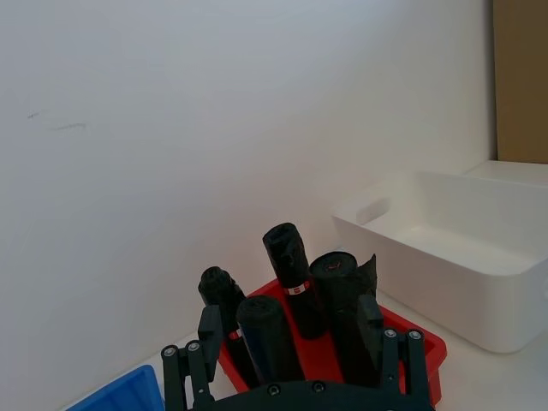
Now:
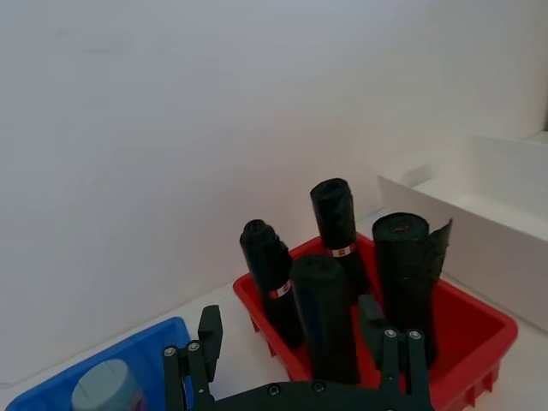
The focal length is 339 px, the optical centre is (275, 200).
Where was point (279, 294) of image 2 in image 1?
[239, 334]
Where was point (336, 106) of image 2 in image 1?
[290, 155]
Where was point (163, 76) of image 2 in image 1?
[127, 143]
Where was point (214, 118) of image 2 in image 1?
[176, 175]
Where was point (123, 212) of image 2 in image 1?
[94, 268]
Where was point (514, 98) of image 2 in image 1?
[455, 134]
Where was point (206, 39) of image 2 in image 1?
[164, 108]
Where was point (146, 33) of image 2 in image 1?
[110, 108]
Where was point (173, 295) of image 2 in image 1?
[147, 345]
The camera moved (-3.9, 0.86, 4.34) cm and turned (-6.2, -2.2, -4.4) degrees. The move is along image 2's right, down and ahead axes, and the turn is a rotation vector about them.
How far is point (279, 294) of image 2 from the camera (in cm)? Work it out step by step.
Match in image 1: (239, 334)
Lens distortion: small
Without the rotation = (239, 334) rotated by (6.2, 2.2, 4.4) degrees = (245, 290)
Parallax in x = 245 − 279 = -34 px
Pixels from centre = 245 − 275 = -30 px
Depth = (focal length × move right − pixels from centre × move ahead) ÷ parallax = (339 × (-3.9) − (-30) × 4.34) ÷ (-34) = (-1322.1 − (-130.2)) ÷ (-34) = -1191.9 ÷ (-34) = 35.1 cm
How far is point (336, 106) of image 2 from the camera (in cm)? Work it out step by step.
Match in image 1: (290, 155)
Lens distortion: small
Without the rotation = (290, 155) rotated by (6.2, 2.2, 4.4) degrees = (308, 119)
Parallax in x = 308 − 336 = -28 px
Pixels from centre = 308 − 275 = 33 px
Depth = (focal length × move right − pixels from centre × move ahead) ÷ parallax = (339 × (-3.9) − 33 × 4.34) ÷ (-28) = (-1322.1 − 143.22) ÷ (-28) = -1465.32 ÷ (-28) = 52.3 cm
